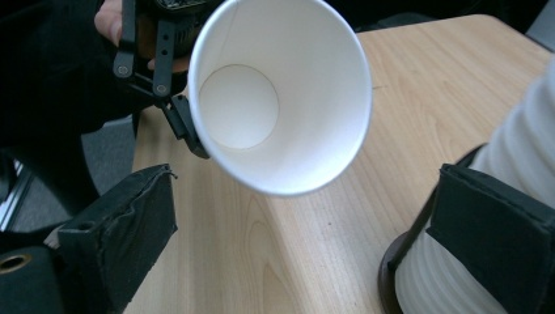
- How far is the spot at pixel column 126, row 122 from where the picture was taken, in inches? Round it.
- 50 in.
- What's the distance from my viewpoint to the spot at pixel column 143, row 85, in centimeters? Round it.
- 16 cm.
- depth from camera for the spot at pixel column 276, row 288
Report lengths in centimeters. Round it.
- 23 cm.
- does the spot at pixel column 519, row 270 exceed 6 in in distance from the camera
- No.
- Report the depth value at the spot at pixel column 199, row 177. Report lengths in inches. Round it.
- 12 in.
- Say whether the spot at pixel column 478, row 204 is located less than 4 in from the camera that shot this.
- Yes.
